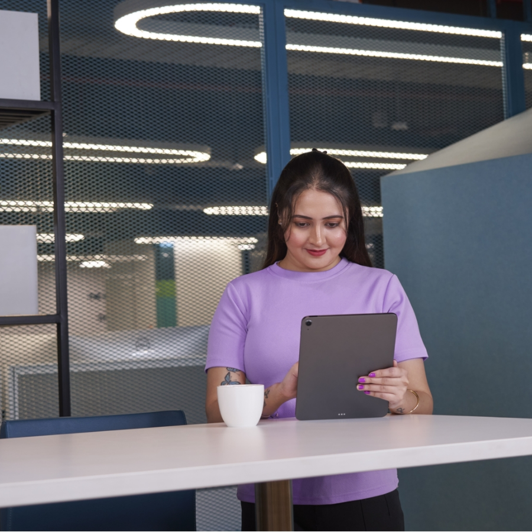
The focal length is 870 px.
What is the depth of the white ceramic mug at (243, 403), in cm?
153.1
